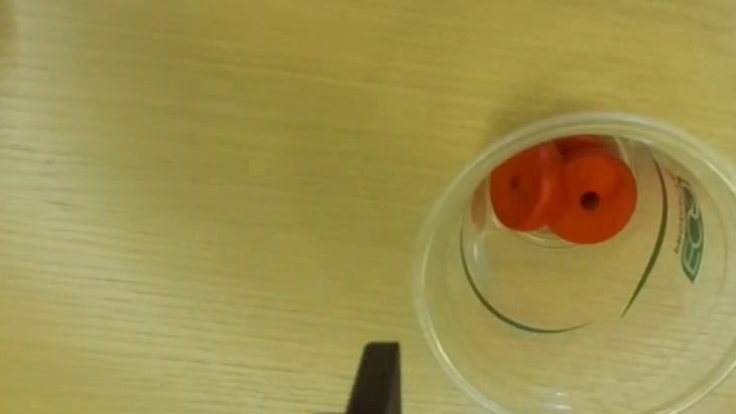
- nearer the camera? the spot at (266, 321) or the spot at (646, 18)
Tell me briefly.
- Going with the spot at (646, 18).
- Where along the depth axis is the spot at (286, 295), counting from the camera (mm)? Answer in a sentence.
- That's 331 millimetres.
- Now find how far the spot at (710, 305) is from the spot at (2, 155). (in mm) Answer in a sentence.
- That's roughly 301 millimetres.
